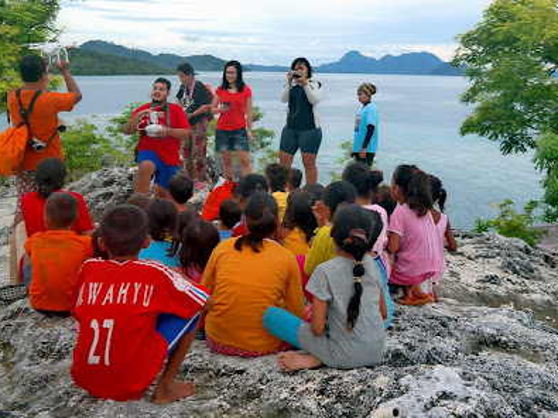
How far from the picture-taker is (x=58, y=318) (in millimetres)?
4581

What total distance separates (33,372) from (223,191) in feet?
8.77

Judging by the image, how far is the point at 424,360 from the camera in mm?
3778

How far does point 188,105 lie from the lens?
842 cm

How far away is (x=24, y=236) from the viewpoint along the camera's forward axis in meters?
4.78

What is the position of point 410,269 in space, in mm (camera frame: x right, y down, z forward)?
(1034, 472, 4934)

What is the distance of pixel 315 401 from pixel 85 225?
2.15 metres

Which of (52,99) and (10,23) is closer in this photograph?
(52,99)

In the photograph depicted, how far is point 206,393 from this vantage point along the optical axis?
350cm

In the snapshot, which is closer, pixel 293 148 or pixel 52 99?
pixel 52 99

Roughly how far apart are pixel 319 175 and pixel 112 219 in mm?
55974

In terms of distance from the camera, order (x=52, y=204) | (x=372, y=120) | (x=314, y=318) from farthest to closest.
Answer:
(x=372, y=120)
(x=52, y=204)
(x=314, y=318)

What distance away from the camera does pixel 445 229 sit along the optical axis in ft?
17.0

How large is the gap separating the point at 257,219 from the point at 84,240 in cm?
130

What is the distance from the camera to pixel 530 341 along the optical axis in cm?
431

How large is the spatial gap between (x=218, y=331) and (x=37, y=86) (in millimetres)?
2803

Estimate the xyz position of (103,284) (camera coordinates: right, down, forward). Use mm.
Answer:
(-858, 371, 3152)

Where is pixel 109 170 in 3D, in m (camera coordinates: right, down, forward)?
(-2.59, -0.59, 9.81)

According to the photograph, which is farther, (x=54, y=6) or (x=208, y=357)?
(x=54, y=6)

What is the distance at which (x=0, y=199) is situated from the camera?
12.1 meters

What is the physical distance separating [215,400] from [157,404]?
301 millimetres

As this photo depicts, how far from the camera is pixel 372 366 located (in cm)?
358

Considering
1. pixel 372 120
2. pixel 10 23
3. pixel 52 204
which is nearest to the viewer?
pixel 52 204
